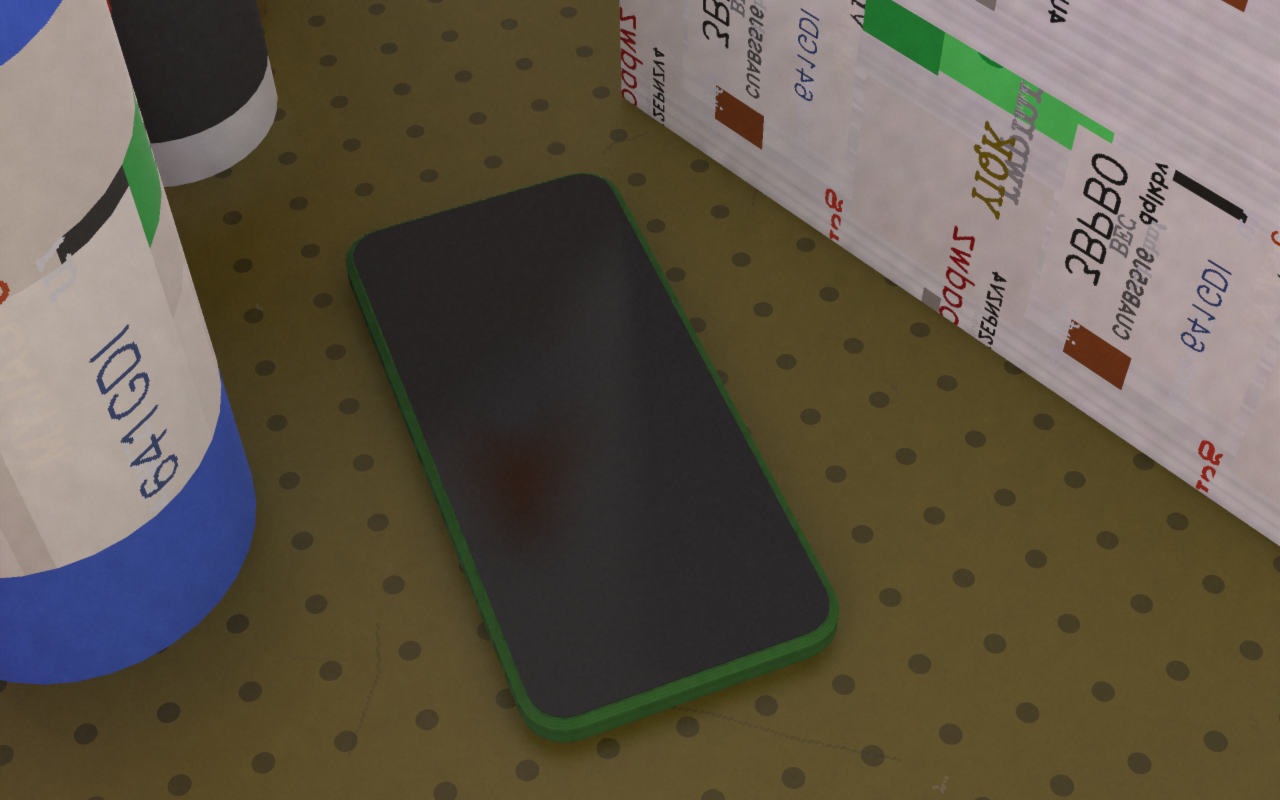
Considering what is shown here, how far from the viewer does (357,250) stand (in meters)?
0.428

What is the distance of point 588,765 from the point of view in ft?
1.169

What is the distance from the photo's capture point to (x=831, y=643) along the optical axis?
1.222ft

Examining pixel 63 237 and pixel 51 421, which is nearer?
pixel 63 237

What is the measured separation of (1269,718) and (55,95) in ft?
0.832

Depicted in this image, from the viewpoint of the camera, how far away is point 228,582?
1.249ft

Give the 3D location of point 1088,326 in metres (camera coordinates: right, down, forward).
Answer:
(0.095, -0.016, 0.388)

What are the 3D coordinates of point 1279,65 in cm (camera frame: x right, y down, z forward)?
(10.9, -5.7, 31.1)

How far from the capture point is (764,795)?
35.2 centimetres

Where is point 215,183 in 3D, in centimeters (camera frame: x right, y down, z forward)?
(-10.5, -5.4, 45.3)

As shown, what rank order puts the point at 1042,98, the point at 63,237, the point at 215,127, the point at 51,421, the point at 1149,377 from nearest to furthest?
1. the point at 63,237
2. the point at 51,421
3. the point at 1042,98
4. the point at 1149,377
5. the point at 215,127

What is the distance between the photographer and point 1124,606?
377 millimetres

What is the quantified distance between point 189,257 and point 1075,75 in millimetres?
213

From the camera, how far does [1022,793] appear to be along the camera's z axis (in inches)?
13.85

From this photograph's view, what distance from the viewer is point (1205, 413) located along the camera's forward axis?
1.237 ft

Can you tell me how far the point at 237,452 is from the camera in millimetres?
377

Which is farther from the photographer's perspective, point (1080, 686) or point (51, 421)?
point (1080, 686)

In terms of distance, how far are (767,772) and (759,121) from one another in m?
0.158

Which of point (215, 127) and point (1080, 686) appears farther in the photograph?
point (215, 127)

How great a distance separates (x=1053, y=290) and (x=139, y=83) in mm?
214

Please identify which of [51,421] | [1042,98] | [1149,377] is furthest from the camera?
[1149,377]

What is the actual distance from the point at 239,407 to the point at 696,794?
0.138m

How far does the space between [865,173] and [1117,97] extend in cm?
8.1
